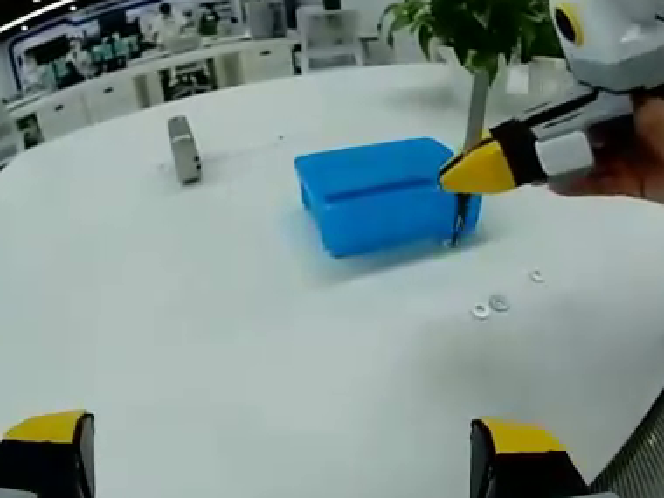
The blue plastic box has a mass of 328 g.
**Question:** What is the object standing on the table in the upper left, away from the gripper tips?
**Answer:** It is a small, upright grey block-like object.

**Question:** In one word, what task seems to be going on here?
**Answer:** Picking

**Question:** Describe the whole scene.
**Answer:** A blue plastic box sits on a large white table, with a few small metal rings lying near it. A hand-held gripper with a yellow and black tip reaches in from the right, and two more yellow and black tips show at the bottom edge. Behind the table are a leafy green plant and a room with cabinets and workstations.

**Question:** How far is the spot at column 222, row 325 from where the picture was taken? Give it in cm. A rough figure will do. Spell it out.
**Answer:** twenty-six centimetres

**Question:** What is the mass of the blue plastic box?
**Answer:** 328 g

